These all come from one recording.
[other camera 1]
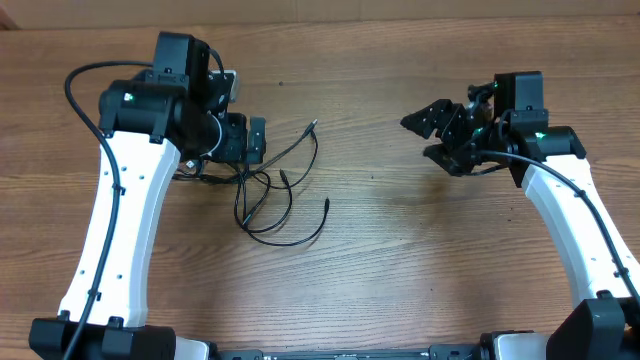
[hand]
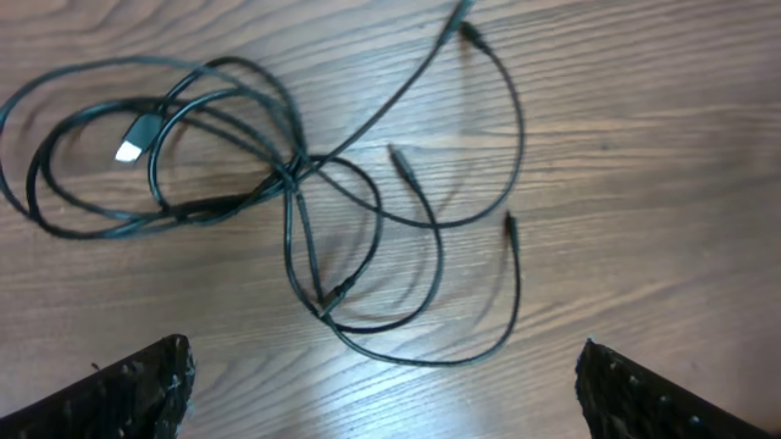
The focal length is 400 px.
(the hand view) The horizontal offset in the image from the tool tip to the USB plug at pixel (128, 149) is 191 millimeters left.
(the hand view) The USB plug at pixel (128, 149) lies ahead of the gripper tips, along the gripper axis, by 208 millimeters.
